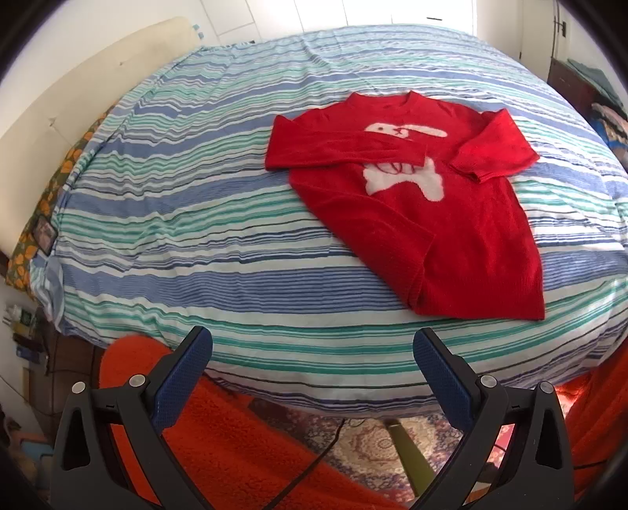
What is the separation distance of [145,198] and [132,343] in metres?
0.338

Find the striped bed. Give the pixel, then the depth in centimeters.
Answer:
[196,220], 35.1 centimeters

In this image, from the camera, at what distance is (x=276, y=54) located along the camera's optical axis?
777 mm

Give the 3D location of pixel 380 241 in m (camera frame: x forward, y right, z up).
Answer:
(0.254, 0.074, 0.020)

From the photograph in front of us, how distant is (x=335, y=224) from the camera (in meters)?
0.279

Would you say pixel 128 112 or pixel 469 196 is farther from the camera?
pixel 128 112

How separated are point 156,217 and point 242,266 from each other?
245 mm

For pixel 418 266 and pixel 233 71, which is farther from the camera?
pixel 233 71

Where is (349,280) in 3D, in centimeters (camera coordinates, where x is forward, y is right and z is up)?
(25.1, 3.9, -2.3)

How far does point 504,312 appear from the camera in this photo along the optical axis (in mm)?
189

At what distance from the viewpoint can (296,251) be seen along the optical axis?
0.282m

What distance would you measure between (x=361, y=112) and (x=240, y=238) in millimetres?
327

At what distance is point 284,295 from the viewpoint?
0.843 ft

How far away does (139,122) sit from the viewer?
51.3 centimetres

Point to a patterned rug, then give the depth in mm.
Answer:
(377,443), 517 mm

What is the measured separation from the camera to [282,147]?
377 millimetres

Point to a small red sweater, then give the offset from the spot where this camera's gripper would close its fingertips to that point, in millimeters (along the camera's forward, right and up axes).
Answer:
[428, 220], offset (129, 137, 81)

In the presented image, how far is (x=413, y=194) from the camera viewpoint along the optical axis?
0.918 feet

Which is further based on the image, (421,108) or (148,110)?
(148,110)

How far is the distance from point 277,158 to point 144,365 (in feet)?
1.131
